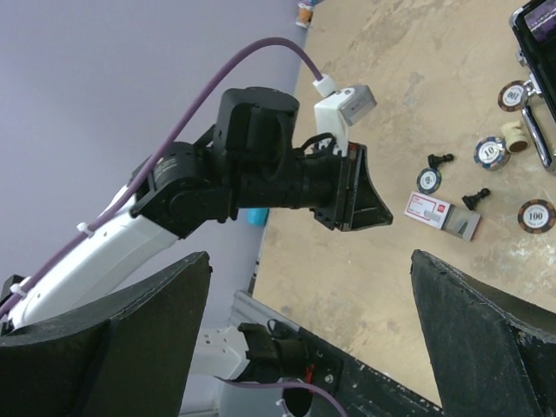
**Question:** Can you tell if point (507, 122) is more than 950 mm away from the camera? True or false?
**Answer:** False.

**Question:** Measured from the camera, is point (479, 238) farther than point (142, 354)? True or false?
**Answer:** True.

**Question:** From this vantage point, how far off is point (387, 95), in millimetres? Just the number.
**Answer:** 632

**Question:** 1000 mm: is point (428, 27) farther than that from the camera? True or false?
**Answer:** False.

**Question:** Could you check which is nearer to the camera, point (311, 37) or point (511, 84)?
**Answer:** point (511, 84)

**Question:** Measure the straight-line distance from point (479, 238) to point (387, 95). [millimetres] Just the number.
**Answer:** 300

